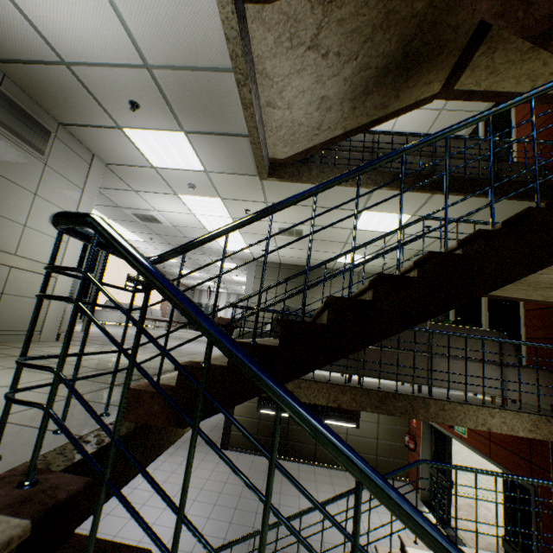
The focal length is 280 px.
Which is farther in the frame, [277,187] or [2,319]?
[277,187]

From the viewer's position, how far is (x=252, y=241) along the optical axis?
339 inches

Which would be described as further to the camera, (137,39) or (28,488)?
(137,39)

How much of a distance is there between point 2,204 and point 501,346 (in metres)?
7.36

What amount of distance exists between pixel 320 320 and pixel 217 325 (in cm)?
152

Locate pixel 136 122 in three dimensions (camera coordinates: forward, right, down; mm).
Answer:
(3973, -2005, -2216)

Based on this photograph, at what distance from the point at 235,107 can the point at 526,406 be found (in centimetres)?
622

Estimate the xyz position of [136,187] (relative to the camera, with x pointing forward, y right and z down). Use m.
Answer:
(6.00, -3.05, -1.94)

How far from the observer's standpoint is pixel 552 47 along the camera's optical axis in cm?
123

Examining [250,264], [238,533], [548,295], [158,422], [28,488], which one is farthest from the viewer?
[250,264]

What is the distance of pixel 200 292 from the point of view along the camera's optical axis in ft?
76.0

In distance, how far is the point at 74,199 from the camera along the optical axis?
184 inches

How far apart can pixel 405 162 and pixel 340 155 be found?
1.17 metres

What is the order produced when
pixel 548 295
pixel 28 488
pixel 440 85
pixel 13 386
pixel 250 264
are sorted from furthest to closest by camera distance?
1. pixel 250 264
2. pixel 440 85
3. pixel 548 295
4. pixel 13 386
5. pixel 28 488

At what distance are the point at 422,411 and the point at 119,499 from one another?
4068 millimetres

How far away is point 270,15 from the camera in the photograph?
2.61 meters

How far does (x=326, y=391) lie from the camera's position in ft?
13.1

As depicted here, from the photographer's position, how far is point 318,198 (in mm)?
5426

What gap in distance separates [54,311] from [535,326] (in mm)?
8076

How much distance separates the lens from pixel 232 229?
1922 mm

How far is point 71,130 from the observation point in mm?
4348

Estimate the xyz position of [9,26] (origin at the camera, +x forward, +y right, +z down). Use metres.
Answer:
(2.82, -2.72, -2.55)

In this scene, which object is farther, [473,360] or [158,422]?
[473,360]
